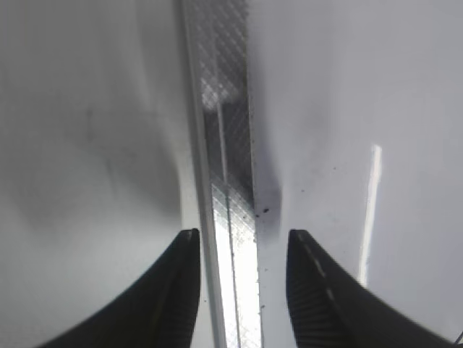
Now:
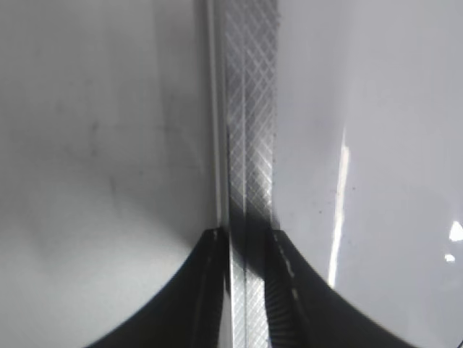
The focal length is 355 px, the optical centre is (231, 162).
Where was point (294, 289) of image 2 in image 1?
on the gripper
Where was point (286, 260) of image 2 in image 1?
on the gripper
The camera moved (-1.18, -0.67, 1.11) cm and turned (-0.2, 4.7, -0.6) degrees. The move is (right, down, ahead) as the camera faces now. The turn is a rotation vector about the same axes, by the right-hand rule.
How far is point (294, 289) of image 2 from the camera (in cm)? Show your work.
In image 1: it moves with the camera, so can't triangulate
Depth by eye ≈ 8.2 cm
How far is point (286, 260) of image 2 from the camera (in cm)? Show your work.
In image 1: it moves with the camera, so can't triangulate
Depth by eye ≈ 9.5 cm
